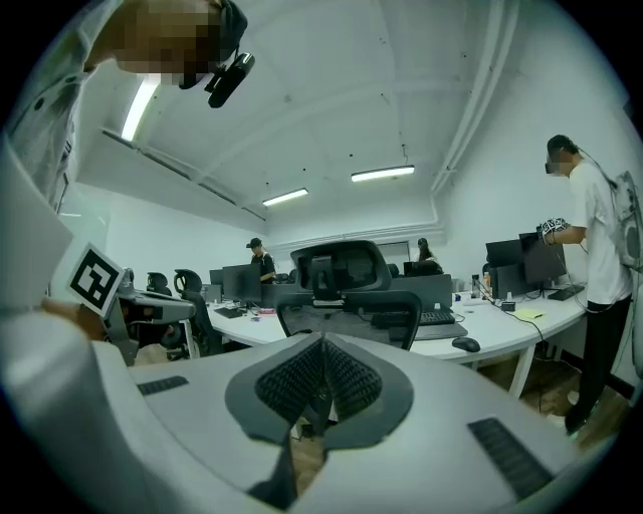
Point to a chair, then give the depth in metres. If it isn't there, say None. 324,277, 0.40 m
